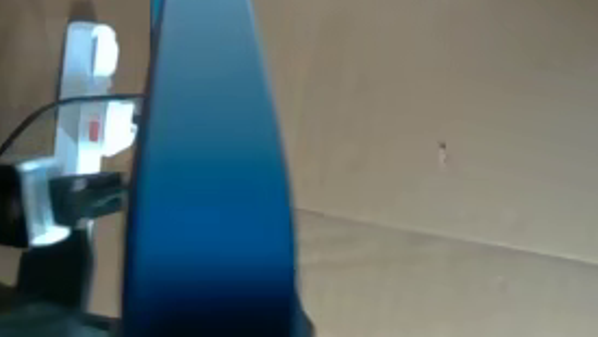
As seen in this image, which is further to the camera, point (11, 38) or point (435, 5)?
point (435, 5)

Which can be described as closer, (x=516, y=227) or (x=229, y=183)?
(x=229, y=183)

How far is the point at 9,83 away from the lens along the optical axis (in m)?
0.486

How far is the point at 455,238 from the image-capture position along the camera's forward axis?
0.966 m

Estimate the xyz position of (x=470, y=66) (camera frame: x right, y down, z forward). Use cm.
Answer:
(21.2, -12.9, 94.3)

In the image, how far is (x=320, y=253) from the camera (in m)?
0.984

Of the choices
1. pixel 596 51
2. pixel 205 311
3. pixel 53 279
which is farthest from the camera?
pixel 596 51

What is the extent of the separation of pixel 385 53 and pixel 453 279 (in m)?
0.311

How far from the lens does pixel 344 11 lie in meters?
0.956

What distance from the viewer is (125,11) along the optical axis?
70.8cm

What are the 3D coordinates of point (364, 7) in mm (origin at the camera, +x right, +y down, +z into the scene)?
(81, -210, 952)

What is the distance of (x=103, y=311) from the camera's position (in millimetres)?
786

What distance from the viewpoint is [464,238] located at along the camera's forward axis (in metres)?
0.965

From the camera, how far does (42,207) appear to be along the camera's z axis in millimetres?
314

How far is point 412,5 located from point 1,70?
0.606 metres

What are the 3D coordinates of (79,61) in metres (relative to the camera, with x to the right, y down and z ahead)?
(-0.182, -0.089, 0.567)

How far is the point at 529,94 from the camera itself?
3.073 ft

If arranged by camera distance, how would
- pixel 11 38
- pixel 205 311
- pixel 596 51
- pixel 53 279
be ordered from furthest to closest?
pixel 596 51 > pixel 11 38 > pixel 53 279 > pixel 205 311

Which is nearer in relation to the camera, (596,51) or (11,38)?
(11,38)

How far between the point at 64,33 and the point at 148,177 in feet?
1.792

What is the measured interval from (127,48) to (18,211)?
44.8cm

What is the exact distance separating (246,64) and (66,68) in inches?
20.78

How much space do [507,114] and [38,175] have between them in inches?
29.07
